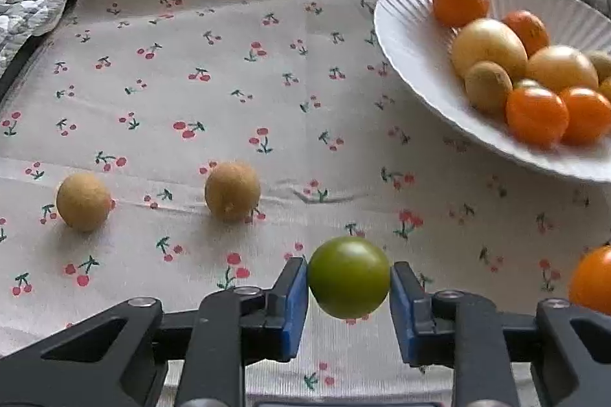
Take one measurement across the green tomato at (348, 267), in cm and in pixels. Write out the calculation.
Actual size ≈ 2.7 cm
Endpoints: (347, 319), (350, 235)
Size in the image = sqrt((350 - 347)^2 + (319 - 235)^2) = 84 px
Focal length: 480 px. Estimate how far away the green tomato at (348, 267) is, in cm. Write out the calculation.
Distance from the camera = focal length * actual size / size in the image = 480 * 2.7 / 84 = 15.4 cm
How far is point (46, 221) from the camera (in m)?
0.203
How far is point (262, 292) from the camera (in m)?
0.111
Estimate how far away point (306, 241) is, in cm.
22.1
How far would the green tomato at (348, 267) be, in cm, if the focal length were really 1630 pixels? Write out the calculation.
Distance from the camera = focal length * actual size / size in the image = 1630 * 2.7 / 84 = 52.4 cm
